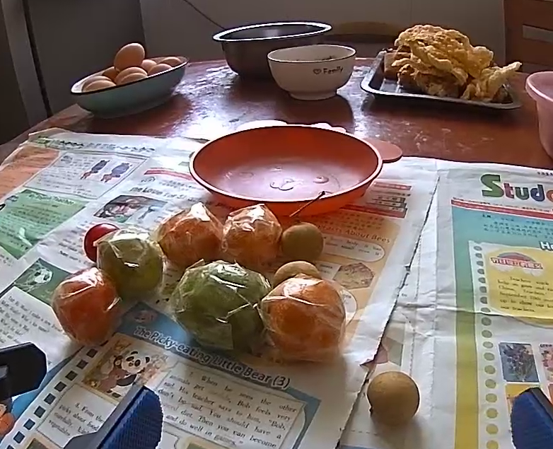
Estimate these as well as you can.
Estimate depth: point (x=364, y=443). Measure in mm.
167 mm

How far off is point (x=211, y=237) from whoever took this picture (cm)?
26.8 cm

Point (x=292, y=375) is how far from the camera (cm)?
20.2 cm

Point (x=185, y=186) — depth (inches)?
14.6 in

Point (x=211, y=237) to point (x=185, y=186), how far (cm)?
11.8 cm

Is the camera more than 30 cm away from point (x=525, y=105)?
yes

